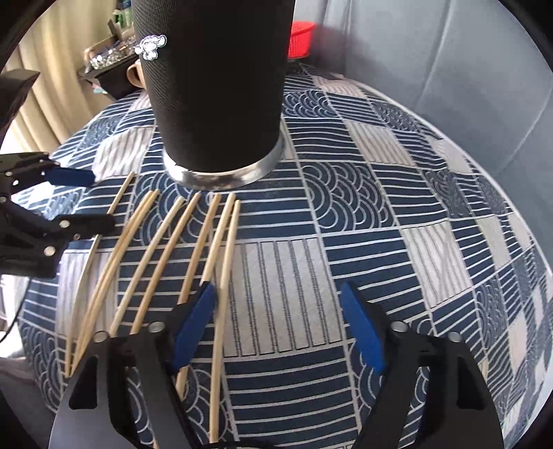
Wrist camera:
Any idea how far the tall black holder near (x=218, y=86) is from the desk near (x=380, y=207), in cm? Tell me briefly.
Roughly 15.1 centimeters in a straight line.

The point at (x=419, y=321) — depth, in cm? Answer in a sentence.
The camera is 11.8 centimeters from the point at (x=419, y=321).

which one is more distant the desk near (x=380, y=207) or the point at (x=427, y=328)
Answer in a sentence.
The desk near (x=380, y=207) is more distant.

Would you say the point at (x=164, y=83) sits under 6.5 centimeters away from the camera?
Nope.

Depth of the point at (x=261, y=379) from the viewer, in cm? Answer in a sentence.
It's roughly 9.9 centimeters from the lens.

